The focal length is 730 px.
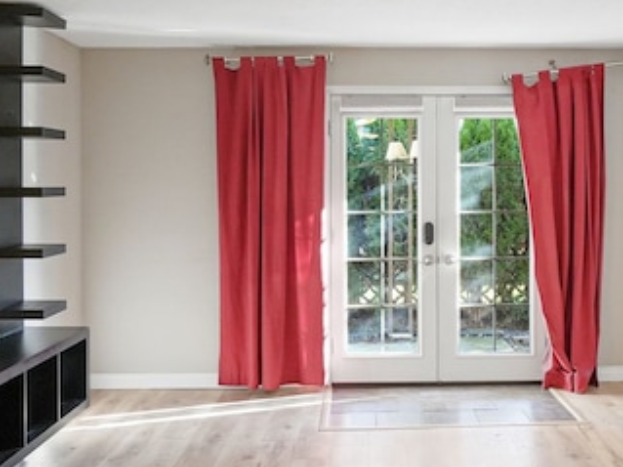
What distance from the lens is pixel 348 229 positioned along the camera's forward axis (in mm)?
5210

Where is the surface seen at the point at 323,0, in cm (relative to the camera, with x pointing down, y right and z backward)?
(-121, 6, -377)

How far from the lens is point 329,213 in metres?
5.18

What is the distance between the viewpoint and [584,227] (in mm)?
4868

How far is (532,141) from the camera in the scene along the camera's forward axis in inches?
192

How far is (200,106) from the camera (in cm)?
515

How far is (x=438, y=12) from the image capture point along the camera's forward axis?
156 inches

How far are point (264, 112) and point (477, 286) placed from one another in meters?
1.93

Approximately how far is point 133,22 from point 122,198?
4.44ft

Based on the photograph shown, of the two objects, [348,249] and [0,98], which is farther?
[348,249]

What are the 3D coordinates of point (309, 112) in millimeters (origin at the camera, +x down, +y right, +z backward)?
(-829, -6, -4978)

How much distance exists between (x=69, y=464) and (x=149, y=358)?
136cm

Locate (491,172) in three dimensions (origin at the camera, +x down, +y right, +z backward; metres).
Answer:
(-0.43, 1.28, -5.09)

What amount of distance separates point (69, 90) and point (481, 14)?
276 cm

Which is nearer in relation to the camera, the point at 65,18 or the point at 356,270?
the point at 65,18

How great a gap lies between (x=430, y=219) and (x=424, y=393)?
3.92ft

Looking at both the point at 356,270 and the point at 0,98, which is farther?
the point at 356,270

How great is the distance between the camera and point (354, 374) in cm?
524

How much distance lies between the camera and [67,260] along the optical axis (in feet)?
16.5

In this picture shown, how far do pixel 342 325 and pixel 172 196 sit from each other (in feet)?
4.90

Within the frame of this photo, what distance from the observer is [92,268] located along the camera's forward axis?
209 inches
